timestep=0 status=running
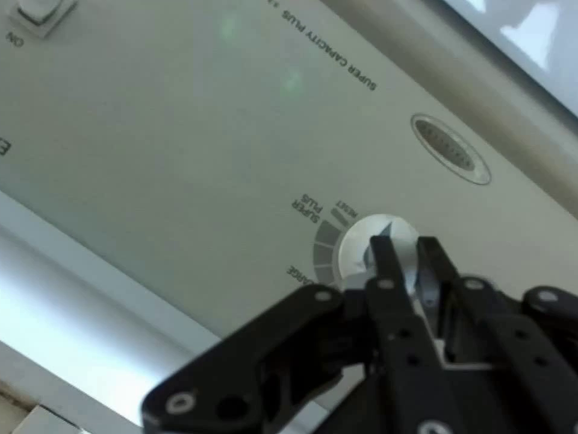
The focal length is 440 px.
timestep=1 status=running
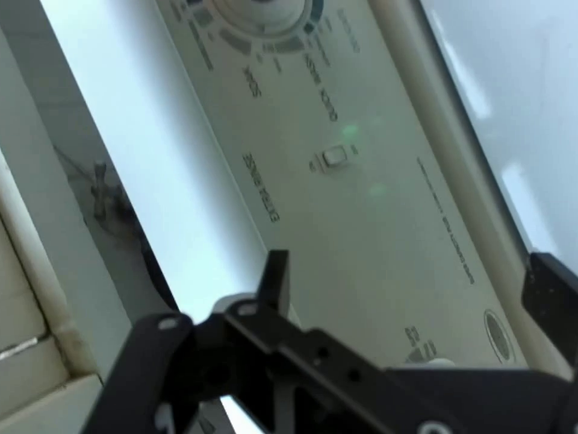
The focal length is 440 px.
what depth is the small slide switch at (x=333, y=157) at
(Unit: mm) Approx. 287 millimetres
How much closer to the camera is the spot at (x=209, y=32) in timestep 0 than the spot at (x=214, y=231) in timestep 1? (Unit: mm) 65 millimetres
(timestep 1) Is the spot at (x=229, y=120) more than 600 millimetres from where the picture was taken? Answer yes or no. No
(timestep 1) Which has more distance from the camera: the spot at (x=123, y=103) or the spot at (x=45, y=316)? The spot at (x=45, y=316)
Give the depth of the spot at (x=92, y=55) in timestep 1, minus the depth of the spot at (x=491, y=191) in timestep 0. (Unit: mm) 68 millimetres
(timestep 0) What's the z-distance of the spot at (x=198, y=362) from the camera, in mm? Approx. 96 millimetres
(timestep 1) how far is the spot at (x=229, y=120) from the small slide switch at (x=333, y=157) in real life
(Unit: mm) Approx. 70 millimetres
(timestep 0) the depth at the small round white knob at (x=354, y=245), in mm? Approx. 184 millimetres
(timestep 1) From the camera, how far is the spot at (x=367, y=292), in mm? Approx. 283 millimetres
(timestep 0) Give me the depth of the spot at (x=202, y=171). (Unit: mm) Approx. 183 millimetres
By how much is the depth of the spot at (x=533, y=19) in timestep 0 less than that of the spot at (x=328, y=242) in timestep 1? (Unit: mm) 90 millimetres
